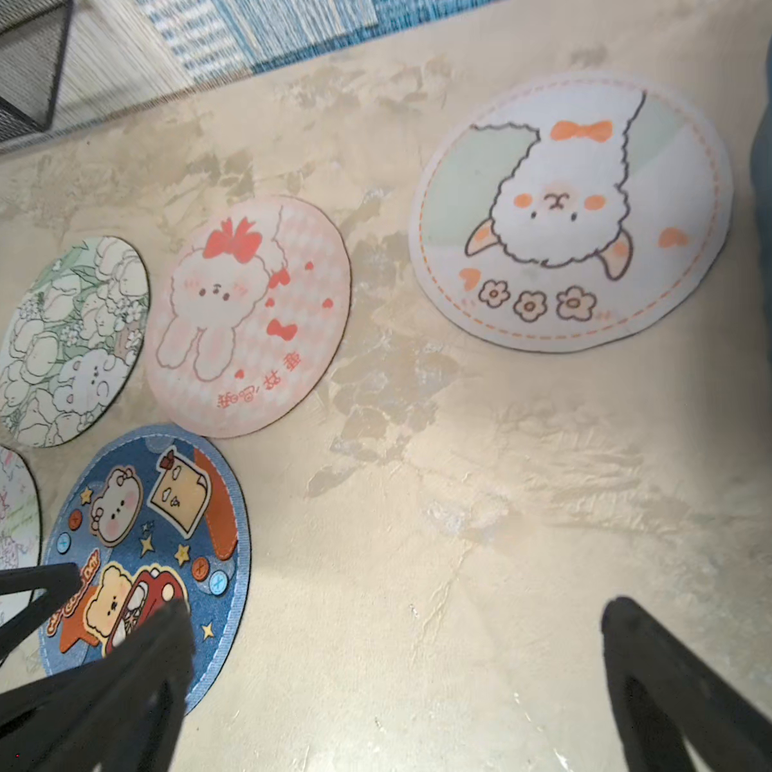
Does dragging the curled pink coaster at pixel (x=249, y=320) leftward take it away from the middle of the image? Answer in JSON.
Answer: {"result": "yes"}
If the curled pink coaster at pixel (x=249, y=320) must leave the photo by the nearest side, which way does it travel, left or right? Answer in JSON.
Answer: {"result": "left"}
